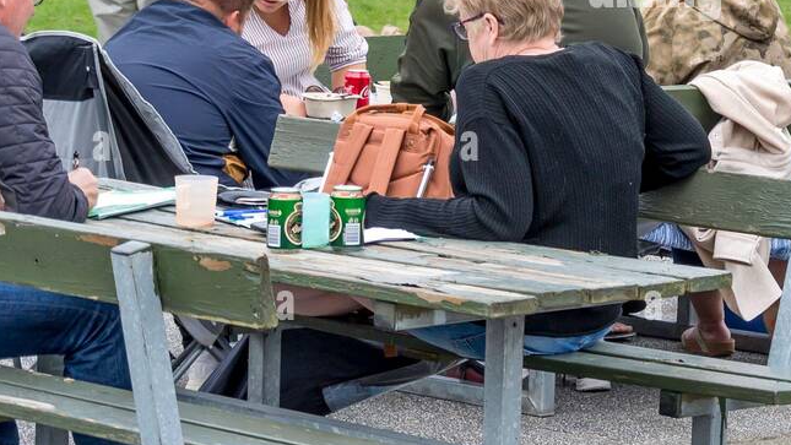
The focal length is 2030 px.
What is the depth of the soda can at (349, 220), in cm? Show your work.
Edge pixels: (346, 184), (350, 247)
Physical size ≈ 15.3 cm
Size in the image = √((350 − 346)² + (247 − 184)²) = 63 px
Distance from the camera = focal length × physical size ÷ size in the image = 2030 × 15.3 ÷ 63 = 493.0 cm
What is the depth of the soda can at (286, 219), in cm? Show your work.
Edge pixels: (285, 188), (283, 249)
Physical size ≈ 14.5 cm
Size in the image = √((285 − 283)² + (249 − 188)²) = 61 px
Distance from the camera = focal length × physical size ÷ size in the image = 2030 × 14.5 ÷ 61 = 482.5 cm
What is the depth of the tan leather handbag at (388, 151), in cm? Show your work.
Edge pixels: (331, 151), (451, 151)
Physical size ≈ 31.7 cm
Size in the image = 451 − 331 = 120 px
Distance from the camera = focal length × physical size ÷ size in the image = 2030 × 31.7 ÷ 120 = 536.3 cm
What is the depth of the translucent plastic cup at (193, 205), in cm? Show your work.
Edge pixels: (196, 174), (196, 229)
Physical size ≈ 14.0 cm
Size in the image = 229 − 174 = 55 px
Distance from the camera = focal length × physical size ÷ size in the image = 2030 × 14.0 ÷ 55 = 516.7 cm
